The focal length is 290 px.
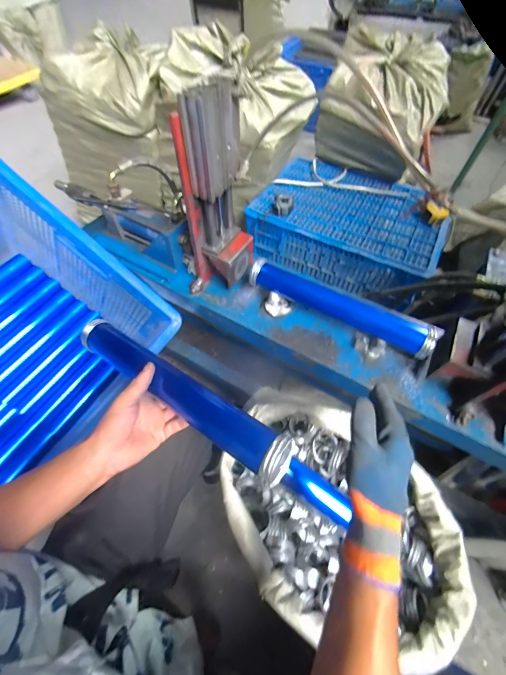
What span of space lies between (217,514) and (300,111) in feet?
3.821

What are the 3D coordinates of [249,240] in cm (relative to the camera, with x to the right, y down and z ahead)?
(-0.7, -19.7, 58.4)

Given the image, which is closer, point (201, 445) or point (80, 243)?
point (201, 445)

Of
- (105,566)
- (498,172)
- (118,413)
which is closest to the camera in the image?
(118,413)

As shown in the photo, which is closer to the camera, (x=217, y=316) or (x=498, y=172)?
(x=217, y=316)

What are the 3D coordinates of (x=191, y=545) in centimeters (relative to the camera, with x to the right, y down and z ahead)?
(-16.3, 55.3, 75.8)

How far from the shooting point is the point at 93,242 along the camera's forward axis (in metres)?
0.643

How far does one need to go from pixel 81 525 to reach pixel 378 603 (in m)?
0.403

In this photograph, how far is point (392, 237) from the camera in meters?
0.910

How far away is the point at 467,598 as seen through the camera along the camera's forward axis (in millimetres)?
420

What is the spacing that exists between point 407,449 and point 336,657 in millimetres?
198

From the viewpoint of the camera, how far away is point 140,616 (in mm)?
379

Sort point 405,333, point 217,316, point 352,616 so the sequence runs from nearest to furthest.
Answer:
1. point 352,616
2. point 405,333
3. point 217,316

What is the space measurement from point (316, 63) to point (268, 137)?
5.821ft

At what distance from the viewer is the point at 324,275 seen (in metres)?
1.017

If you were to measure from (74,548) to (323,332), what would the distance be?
0.531 meters

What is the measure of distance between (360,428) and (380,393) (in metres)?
0.070

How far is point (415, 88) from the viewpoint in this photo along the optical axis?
83.5 centimetres

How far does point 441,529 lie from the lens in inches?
18.29

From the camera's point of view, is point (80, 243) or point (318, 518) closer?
point (318, 518)

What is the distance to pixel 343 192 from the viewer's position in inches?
40.88

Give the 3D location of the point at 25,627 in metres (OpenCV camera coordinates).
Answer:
(-0.209, 0.267, 0.263)

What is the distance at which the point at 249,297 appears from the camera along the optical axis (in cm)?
62.4
